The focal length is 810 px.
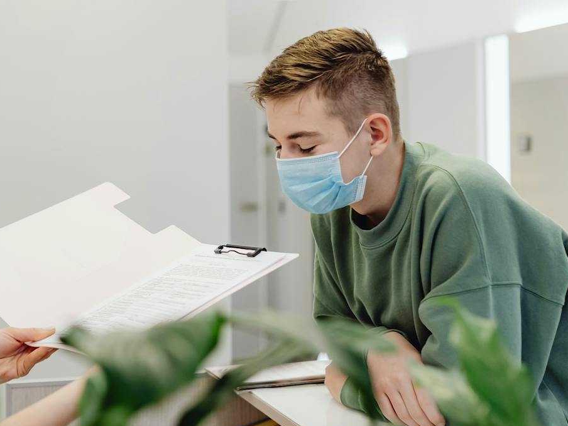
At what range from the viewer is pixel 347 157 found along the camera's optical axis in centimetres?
136

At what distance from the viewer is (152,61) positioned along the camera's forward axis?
2.39 meters

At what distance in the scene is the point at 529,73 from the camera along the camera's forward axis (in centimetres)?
264

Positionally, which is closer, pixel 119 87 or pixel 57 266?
pixel 57 266

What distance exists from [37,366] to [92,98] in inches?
31.1

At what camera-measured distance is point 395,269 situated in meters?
1.31

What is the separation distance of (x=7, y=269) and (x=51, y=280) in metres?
0.07

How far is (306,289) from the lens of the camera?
4.40 metres

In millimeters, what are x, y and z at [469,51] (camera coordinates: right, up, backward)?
(621, 548, -2824)

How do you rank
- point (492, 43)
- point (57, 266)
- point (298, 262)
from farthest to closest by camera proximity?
point (298, 262)
point (492, 43)
point (57, 266)

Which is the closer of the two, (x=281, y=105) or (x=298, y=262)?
(x=281, y=105)

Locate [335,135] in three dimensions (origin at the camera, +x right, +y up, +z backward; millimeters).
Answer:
(84, 130, -1367)

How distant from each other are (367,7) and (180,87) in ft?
4.38

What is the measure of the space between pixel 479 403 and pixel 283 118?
960mm

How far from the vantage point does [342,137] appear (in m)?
1.37

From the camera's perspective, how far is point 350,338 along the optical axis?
1.43ft

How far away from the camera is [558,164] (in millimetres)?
2582

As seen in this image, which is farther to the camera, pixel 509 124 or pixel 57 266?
pixel 509 124

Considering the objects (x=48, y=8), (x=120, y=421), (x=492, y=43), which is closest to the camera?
(x=120, y=421)

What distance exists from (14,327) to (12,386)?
2.61ft

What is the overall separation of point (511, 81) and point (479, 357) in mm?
2425

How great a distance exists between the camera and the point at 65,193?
2.34 m

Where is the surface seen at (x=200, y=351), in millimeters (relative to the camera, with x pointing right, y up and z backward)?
(-37, -61, -361)
